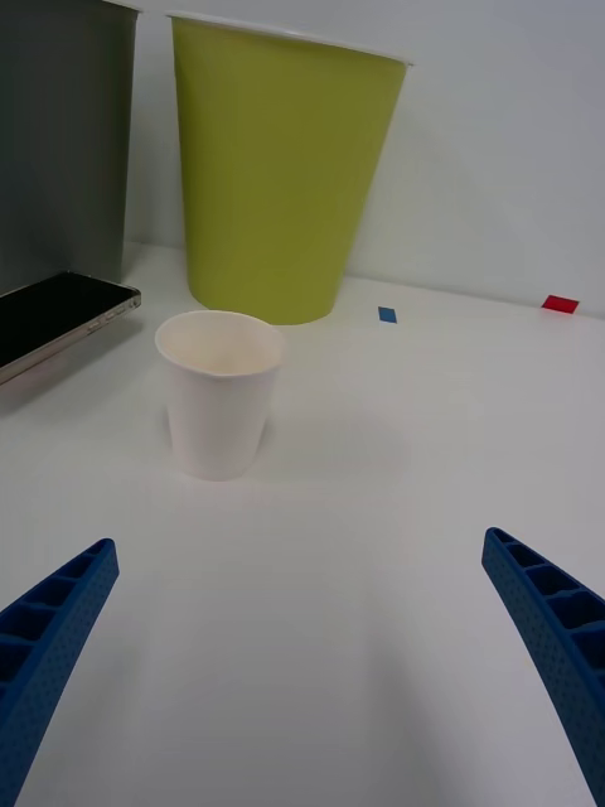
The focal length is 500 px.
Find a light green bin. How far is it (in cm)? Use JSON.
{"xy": [282, 177], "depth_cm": 39.3}
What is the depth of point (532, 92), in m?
0.503
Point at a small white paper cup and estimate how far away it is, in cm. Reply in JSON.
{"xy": [217, 391], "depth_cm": 25.1}
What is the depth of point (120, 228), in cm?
47.1
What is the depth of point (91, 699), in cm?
19.1
